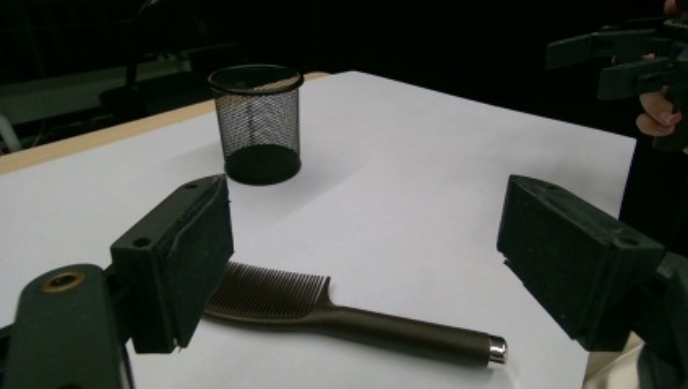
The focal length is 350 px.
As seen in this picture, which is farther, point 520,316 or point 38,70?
point 38,70

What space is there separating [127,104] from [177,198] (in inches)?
46.83

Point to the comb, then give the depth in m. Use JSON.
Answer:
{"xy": [325, 313], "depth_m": 0.218}

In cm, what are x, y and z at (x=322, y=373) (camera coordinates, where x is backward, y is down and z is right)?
(-20.0, 10.2, -1.3)

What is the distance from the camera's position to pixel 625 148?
1.598 feet

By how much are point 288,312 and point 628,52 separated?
362 mm

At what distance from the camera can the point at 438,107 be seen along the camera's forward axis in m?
0.58

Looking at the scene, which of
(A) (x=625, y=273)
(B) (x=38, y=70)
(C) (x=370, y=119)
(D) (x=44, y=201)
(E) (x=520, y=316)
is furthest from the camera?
(B) (x=38, y=70)

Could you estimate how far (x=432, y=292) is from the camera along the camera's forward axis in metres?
0.25

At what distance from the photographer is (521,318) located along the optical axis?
239 millimetres

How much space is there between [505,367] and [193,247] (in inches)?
8.06

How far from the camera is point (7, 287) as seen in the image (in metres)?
0.24

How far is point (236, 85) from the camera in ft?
1.16

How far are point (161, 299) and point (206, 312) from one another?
17.0cm

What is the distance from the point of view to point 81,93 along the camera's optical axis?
144.3 cm

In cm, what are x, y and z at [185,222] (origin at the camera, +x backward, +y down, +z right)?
(-7.8, 0.6, -3.5)

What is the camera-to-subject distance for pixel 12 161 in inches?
16.22

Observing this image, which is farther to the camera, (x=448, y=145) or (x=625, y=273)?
(x=448, y=145)
